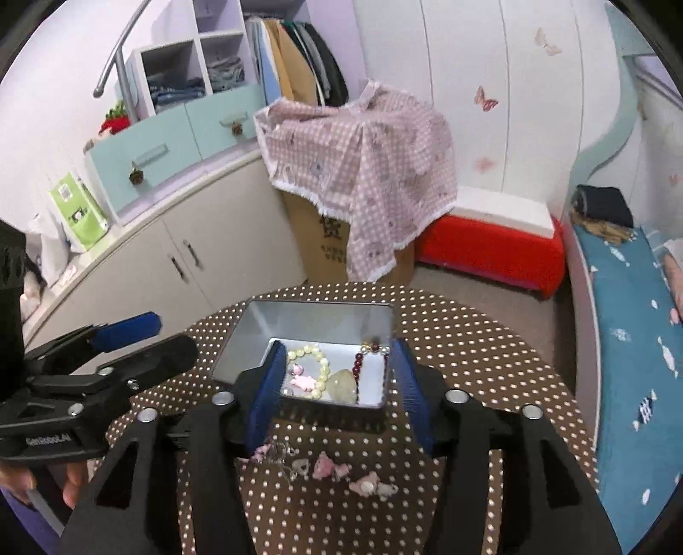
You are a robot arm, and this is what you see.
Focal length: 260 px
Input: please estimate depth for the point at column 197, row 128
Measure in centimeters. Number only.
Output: 73.7
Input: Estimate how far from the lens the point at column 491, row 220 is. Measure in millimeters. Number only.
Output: 1028
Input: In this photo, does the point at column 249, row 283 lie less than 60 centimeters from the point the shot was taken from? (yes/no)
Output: No.
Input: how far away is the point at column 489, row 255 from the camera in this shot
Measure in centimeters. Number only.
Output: 109.7
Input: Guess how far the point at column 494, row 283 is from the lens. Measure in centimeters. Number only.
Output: 122.2
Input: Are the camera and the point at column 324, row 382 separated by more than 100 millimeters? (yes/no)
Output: Yes.
